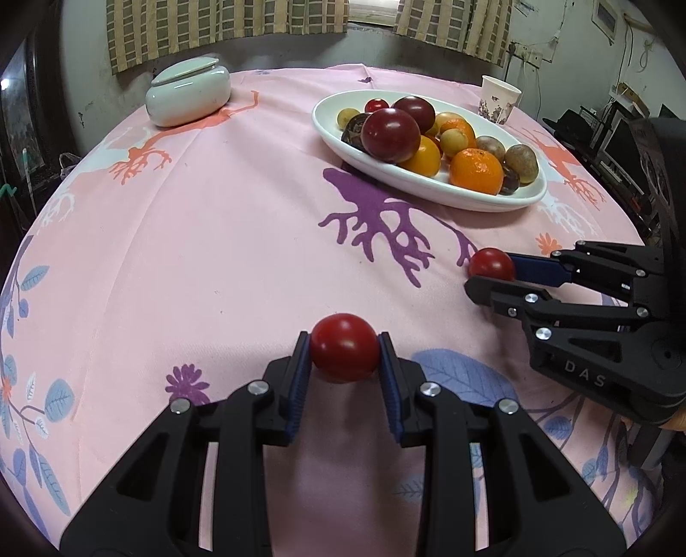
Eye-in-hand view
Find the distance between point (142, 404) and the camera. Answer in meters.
0.092 meters
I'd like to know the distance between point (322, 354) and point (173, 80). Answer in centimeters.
38.2 centimeters
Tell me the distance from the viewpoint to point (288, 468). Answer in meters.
0.089 meters
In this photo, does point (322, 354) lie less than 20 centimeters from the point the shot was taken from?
yep
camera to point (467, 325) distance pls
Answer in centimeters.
13.8 centimeters
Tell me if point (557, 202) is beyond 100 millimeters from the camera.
yep
